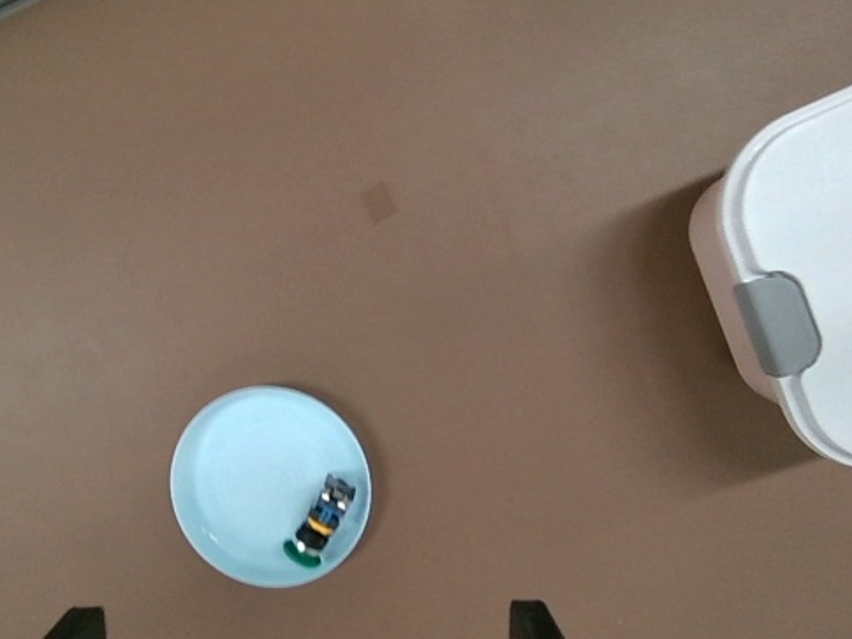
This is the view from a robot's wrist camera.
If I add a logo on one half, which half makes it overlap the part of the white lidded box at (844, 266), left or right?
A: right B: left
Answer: A
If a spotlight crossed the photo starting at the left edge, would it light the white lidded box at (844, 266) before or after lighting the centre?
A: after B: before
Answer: A
